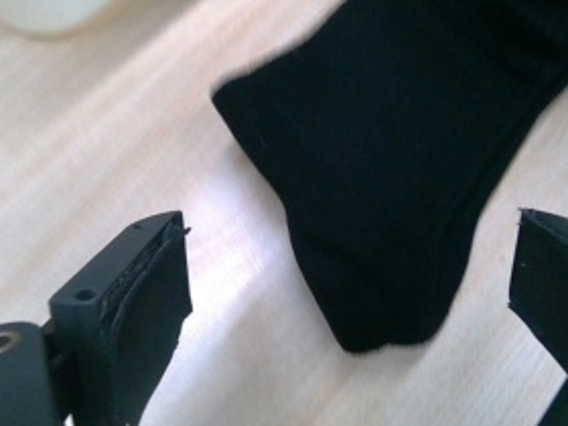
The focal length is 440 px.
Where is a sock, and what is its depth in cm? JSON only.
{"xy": [420, 140], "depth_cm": 16.3}
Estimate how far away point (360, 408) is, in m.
0.137
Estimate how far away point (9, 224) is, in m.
0.154
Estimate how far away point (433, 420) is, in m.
0.136
